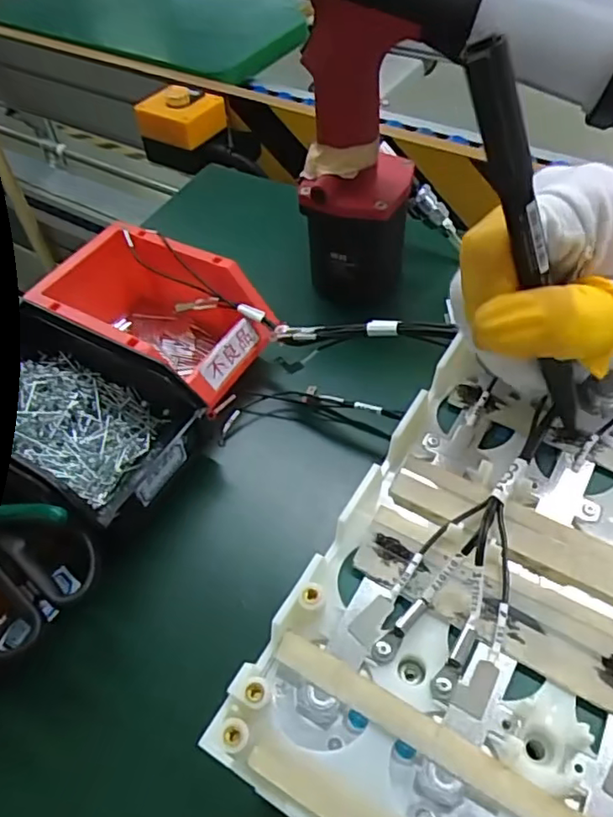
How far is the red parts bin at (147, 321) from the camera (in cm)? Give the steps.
Opposite edges: (71, 255), (252, 363)
Physical span ≈ 16.5 cm
Apparent span = √((252 − 71)² + (363 − 255)²) = 211 px
Focal length ≈ 590 px
Depth = focal length × physical span / apparent span = 590 × 16.5 / 211 = 46.1 cm
